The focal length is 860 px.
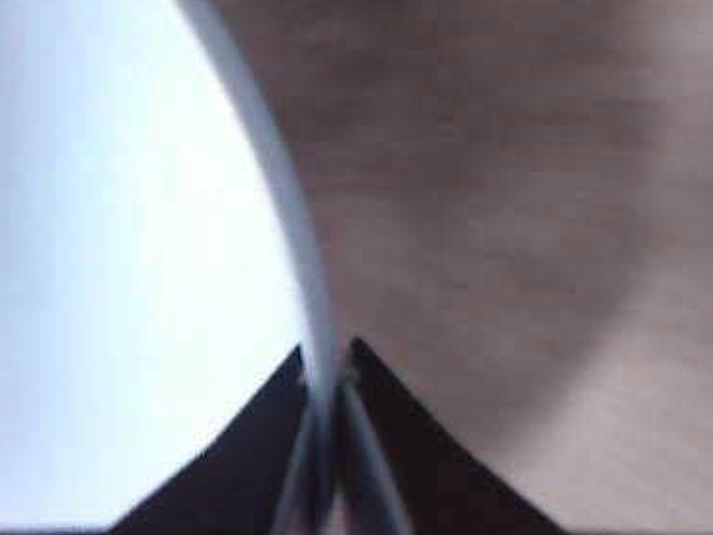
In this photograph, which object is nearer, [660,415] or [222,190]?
[222,190]

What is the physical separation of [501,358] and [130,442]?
0.08 m

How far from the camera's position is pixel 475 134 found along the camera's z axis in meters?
0.19

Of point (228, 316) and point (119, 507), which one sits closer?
point (228, 316)

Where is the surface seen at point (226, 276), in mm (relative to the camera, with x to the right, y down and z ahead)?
(-23, 1, 150)

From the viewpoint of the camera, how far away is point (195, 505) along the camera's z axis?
8.6 centimetres

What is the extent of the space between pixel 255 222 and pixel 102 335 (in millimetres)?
51

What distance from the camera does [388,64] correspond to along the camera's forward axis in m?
0.19

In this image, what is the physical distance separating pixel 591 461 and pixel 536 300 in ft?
0.11

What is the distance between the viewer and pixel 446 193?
0.621 feet

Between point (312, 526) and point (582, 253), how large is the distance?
0.09 metres

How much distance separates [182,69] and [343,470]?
0.226 feet

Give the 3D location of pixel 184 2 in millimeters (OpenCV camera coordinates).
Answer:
(-23, -35, 110)

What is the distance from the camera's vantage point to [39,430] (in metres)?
0.19

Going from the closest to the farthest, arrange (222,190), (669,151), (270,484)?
(270,484), (222,190), (669,151)

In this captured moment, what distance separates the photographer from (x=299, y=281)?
0.374 feet

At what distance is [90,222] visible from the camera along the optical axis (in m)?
0.17

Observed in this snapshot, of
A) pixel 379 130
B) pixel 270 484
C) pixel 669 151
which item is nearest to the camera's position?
pixel 270 484

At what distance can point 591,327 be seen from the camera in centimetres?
18.0

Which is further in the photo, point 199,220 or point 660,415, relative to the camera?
point 660,415

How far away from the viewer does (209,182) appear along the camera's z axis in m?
0.15

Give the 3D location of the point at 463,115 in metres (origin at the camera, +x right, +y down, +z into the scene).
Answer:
(0.023, -0.033, 0.186)

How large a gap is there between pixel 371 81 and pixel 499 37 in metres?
0.03
